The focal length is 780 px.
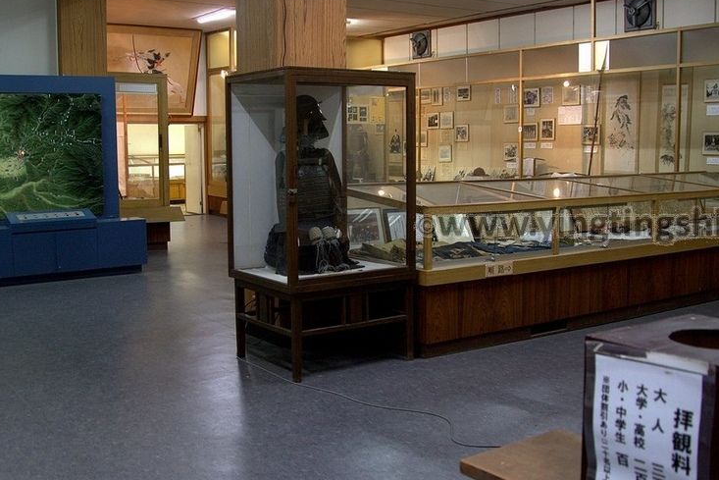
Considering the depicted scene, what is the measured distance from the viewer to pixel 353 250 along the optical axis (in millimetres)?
5718

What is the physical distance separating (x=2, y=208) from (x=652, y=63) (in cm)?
841

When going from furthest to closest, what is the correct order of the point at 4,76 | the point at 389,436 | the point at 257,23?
the point at 4,76
the point at 257,23
the point at 389,436

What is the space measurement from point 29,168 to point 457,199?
5.37m

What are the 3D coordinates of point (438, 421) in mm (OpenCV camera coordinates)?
(425, 973, 4258)

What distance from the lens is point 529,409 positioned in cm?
446

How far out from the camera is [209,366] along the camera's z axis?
5287 millimetres

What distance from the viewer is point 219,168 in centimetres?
1508

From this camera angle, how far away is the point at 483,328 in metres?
5.77

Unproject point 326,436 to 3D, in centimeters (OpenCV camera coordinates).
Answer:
(-17, 101, 406)

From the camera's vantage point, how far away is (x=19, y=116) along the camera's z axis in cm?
868

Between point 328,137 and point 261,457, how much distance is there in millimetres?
2511

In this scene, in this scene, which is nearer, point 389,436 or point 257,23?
point 389,436

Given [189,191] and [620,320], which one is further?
[189,191]

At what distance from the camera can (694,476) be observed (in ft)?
4.51

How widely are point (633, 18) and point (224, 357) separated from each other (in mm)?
8044

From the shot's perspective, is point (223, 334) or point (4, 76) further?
point (4, 76)

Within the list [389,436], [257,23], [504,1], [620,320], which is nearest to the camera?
[389,436]

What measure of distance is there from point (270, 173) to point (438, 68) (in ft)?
29.1

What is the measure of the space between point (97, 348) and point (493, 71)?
889 centimetres

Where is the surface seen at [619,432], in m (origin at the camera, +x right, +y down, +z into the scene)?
(0.49, 0.36, 1.50)

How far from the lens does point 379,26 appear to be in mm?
13840

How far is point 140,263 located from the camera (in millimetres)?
9052
